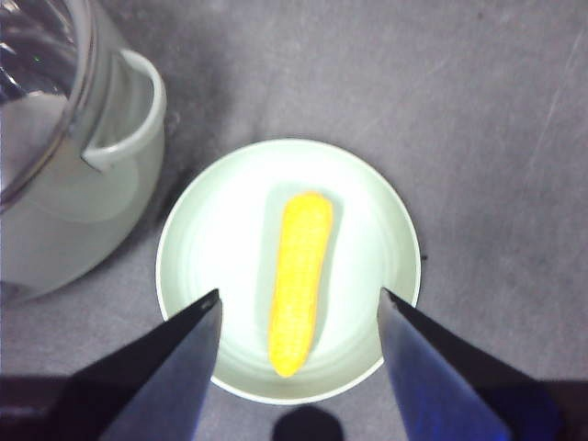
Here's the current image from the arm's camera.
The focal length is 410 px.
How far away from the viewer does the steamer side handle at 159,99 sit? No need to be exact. 25 centimetres
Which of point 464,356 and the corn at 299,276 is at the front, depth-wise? point 464,356
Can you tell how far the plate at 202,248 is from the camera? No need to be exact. 34 centimetres
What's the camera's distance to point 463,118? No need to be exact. 38 centimetres
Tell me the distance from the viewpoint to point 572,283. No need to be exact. 33 centimetres
